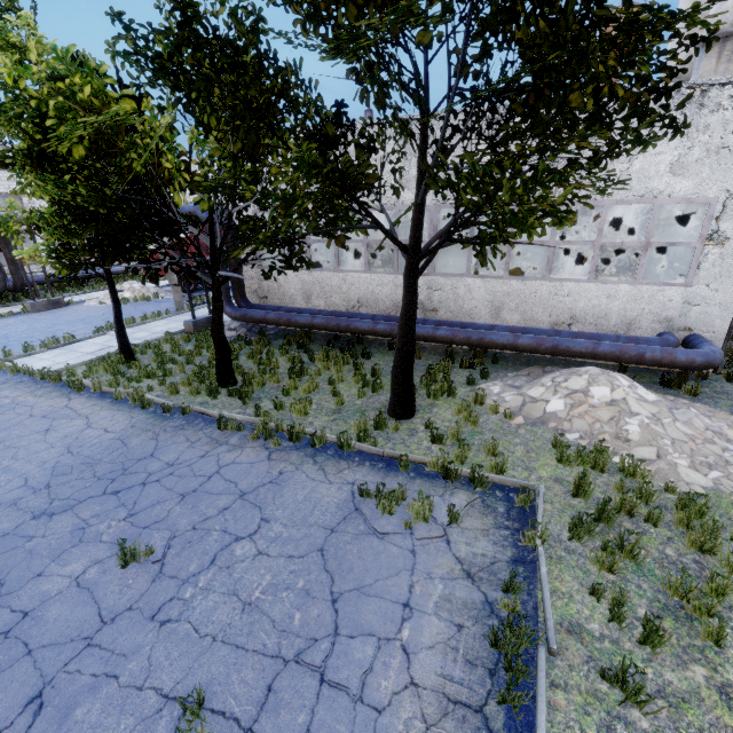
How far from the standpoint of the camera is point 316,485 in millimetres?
7047

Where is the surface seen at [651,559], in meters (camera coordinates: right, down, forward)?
(4.21, 2.85, 5.42)

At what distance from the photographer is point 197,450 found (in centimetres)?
816

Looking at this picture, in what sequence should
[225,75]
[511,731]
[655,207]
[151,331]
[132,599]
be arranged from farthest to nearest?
[151,331] > [655,207] > [225,75] > [132,599] > [511,731]

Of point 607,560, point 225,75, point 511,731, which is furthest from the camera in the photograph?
point 225,75

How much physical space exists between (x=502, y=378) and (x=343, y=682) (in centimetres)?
939

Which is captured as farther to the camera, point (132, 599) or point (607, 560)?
point (607, 560)

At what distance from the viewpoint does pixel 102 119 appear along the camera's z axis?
5.03 m

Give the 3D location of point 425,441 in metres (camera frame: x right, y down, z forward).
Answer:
(1.35, 1.71, 8.38)

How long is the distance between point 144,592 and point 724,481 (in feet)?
33.0

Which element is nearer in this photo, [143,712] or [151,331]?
[143,712]

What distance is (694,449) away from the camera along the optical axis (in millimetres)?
7746

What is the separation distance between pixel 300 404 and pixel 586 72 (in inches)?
314

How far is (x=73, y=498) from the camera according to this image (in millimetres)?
6781

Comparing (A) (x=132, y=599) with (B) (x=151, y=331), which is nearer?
(A) (x=132, y=599)

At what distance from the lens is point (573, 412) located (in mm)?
8766

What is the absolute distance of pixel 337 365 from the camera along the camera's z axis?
12.0 m

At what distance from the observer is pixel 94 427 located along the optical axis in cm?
913

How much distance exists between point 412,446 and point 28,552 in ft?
22.5

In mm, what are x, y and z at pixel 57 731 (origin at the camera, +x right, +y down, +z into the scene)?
(-3094, 3657, 3674)

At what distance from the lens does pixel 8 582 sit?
5211mm

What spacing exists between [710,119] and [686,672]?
12.7 meters

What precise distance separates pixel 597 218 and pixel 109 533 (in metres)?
39.6
